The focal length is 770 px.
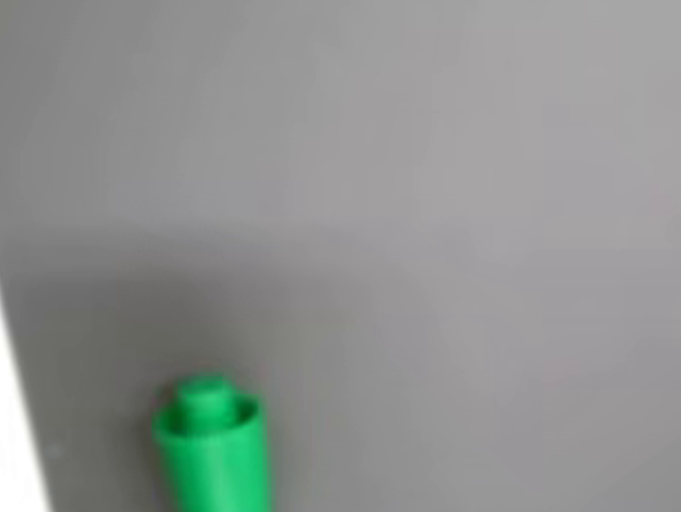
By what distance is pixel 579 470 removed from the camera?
128 mm

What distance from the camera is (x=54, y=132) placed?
0.421ft

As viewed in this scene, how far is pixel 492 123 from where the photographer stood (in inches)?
4.63

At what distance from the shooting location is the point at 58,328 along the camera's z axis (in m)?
0.136

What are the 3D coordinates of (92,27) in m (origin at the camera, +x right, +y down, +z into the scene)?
(-0.037, -0.034, 0.124)

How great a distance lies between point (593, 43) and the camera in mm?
113

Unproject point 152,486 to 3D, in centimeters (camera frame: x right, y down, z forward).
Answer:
(-3.4, 4.2, 14.1)

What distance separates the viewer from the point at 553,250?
0.121 metres

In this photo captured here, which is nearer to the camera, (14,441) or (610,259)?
(610,259)

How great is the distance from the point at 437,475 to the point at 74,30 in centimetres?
9.2

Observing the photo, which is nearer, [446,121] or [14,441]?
[446,121]

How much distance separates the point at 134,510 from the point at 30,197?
0.059m

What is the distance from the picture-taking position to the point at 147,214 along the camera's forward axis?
0.129 m

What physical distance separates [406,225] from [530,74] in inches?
1.15

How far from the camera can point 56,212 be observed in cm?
13.1

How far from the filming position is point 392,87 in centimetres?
11.9

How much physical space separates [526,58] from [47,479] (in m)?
0.111

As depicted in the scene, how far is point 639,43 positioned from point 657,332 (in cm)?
4.4

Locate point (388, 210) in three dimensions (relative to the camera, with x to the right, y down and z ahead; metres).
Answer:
(0.008, -0.007, 0.123)

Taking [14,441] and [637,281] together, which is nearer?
[637,281]
